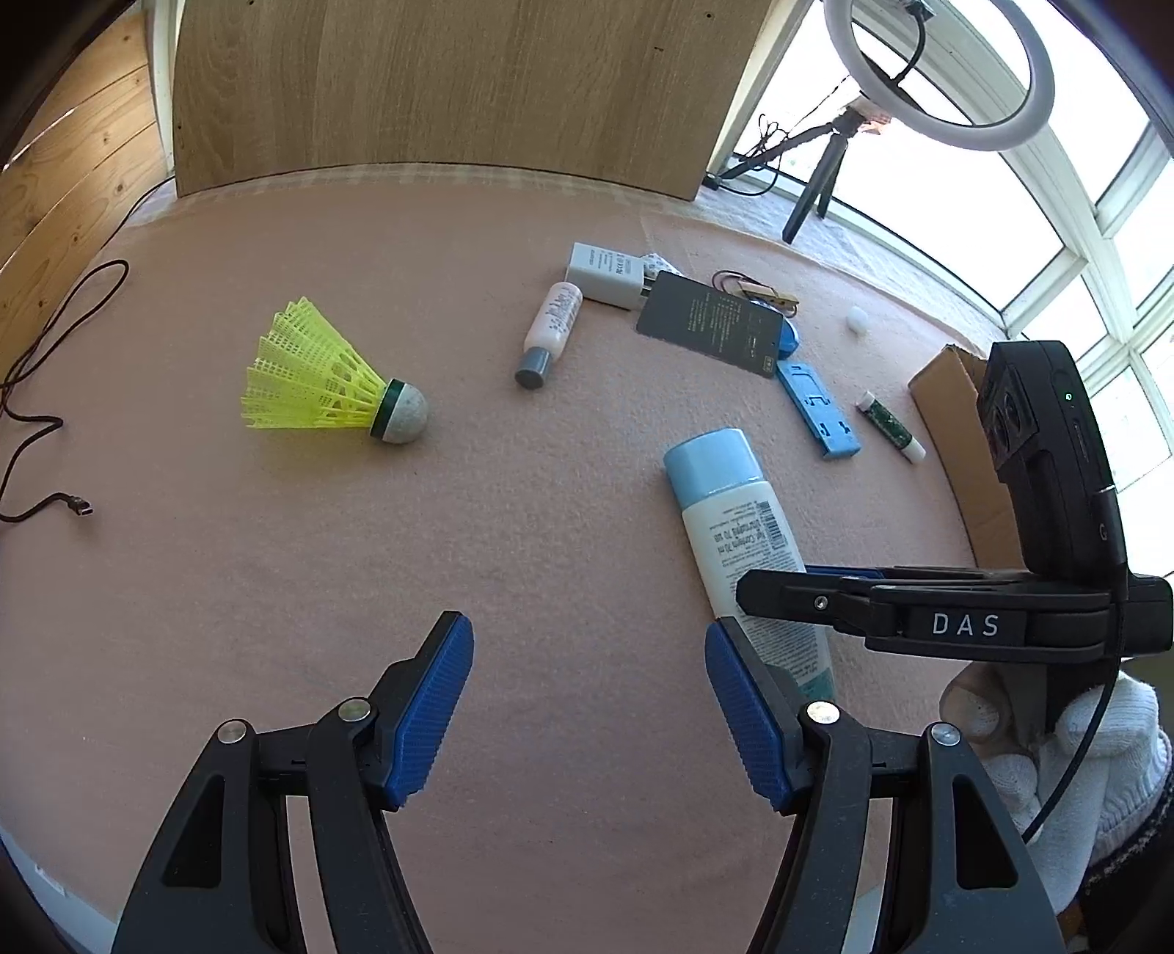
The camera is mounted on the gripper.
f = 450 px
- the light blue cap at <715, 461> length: 1.6 in.
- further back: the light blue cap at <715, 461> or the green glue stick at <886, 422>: The green glue stick.
